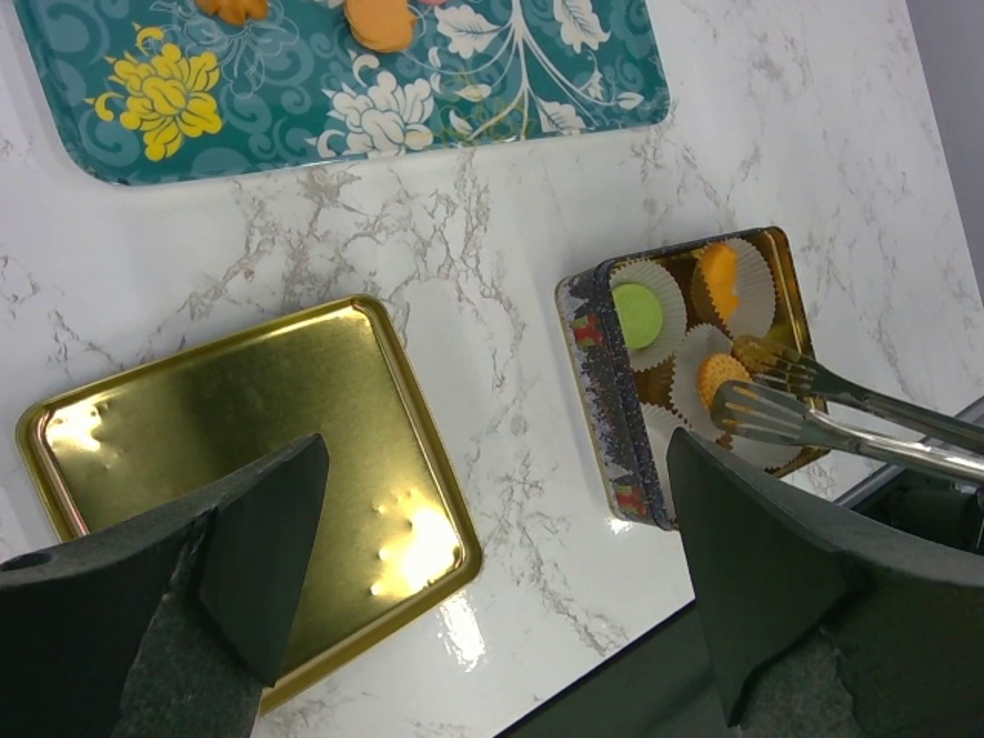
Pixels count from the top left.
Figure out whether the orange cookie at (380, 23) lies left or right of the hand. left
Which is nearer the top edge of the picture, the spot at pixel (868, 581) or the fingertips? the fingertips
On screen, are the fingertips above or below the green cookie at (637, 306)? below
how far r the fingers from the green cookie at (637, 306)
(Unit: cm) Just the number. 27.9
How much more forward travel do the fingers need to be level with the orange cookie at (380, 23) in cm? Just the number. 28.3
